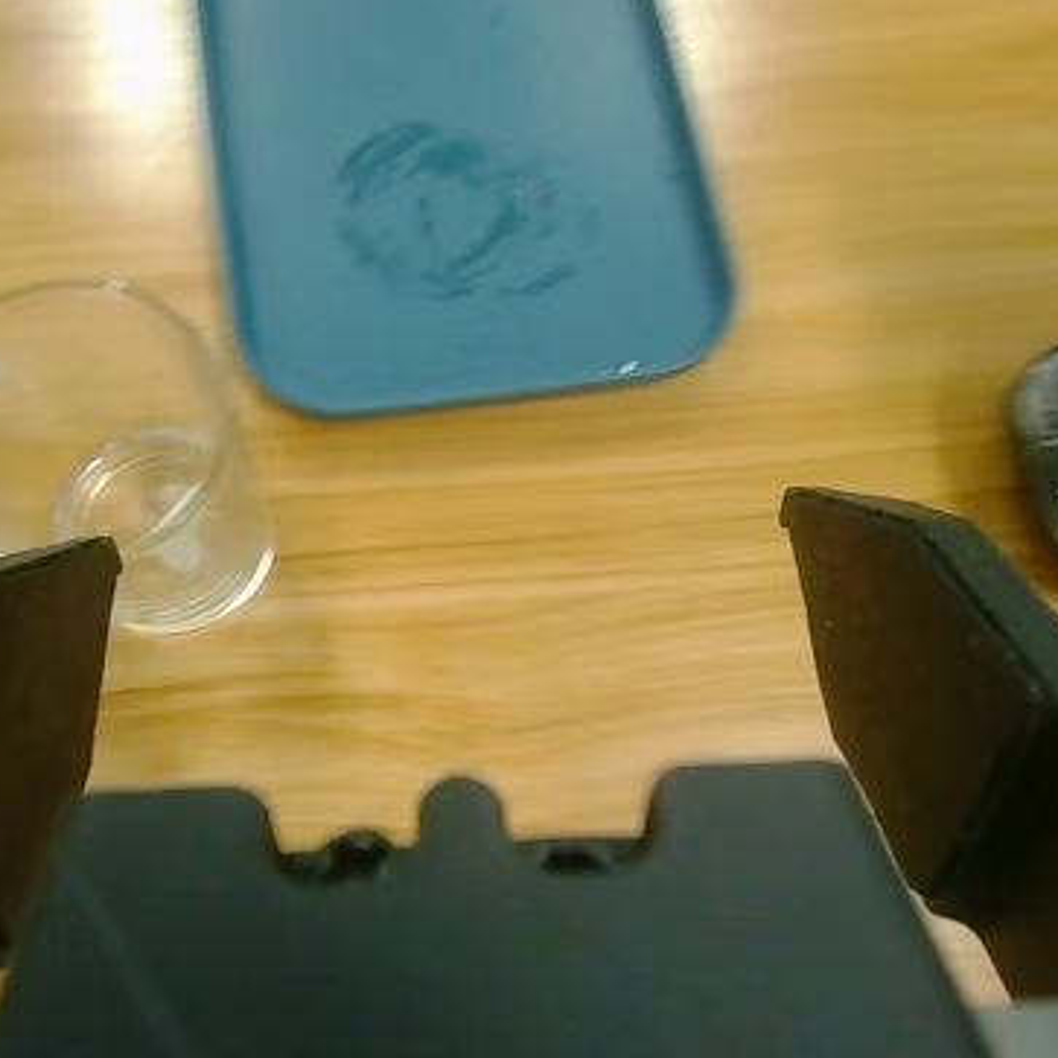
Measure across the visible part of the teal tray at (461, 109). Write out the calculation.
True size ~ 17.1 cm
Edges: (211, 147), (684, 94)
Apparent size = sqrt((684 - 211)**2 + (147 - 94)**2) = 476 px
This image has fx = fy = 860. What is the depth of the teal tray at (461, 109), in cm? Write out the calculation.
Distance from the camera = focal length * true size / apparent size = 860 * 17.1 / 476 = 30.9 cm
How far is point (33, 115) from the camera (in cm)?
31.0
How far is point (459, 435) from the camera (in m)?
0.29
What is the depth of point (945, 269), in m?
0.31
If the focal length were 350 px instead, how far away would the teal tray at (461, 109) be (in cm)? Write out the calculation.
Distance from the camera = focal length * true size / apparent size = 350 * 17.1 / 476 = 12.6 cm
